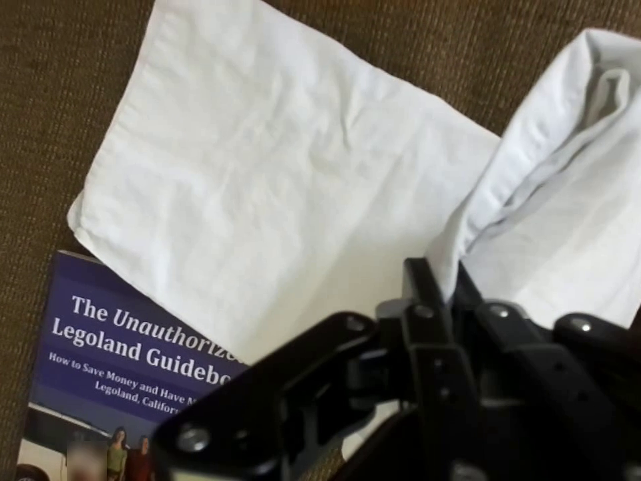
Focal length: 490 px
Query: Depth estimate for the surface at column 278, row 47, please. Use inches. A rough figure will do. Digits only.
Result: 11
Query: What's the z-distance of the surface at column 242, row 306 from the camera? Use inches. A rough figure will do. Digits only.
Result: 11
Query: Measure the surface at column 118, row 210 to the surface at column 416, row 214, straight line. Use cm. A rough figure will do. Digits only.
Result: 17
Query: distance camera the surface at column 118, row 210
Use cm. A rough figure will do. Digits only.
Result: 29
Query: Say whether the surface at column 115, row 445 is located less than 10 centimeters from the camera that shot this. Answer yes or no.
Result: No
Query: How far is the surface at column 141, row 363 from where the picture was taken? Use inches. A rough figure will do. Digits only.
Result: 12
